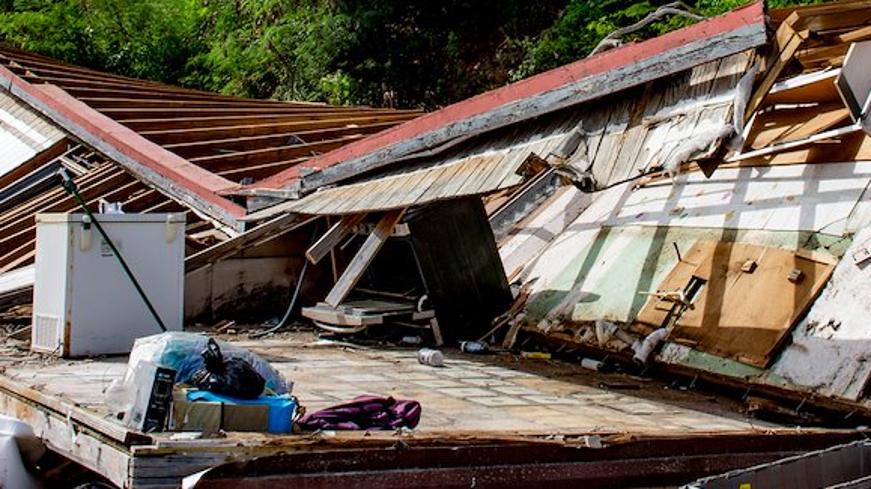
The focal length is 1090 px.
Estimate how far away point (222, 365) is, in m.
5.047
